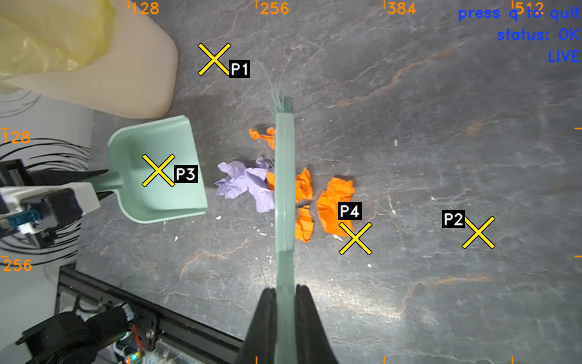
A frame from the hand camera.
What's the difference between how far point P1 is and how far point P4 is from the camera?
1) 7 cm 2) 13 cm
2
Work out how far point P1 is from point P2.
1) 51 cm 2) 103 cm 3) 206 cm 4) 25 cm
1
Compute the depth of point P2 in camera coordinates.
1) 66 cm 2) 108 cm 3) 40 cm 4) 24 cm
4
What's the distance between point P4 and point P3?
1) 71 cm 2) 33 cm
2
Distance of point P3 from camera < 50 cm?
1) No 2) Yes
2
